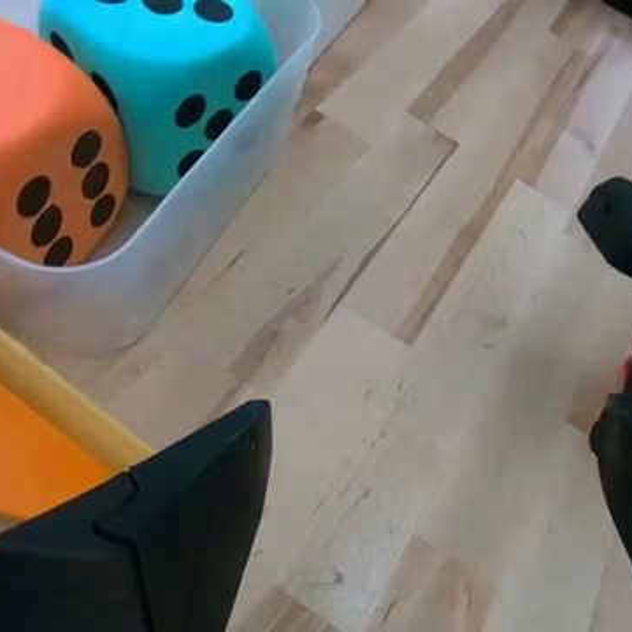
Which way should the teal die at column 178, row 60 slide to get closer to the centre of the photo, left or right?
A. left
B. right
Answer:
B.
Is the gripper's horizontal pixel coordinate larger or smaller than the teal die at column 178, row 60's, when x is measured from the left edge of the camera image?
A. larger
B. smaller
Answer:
A.
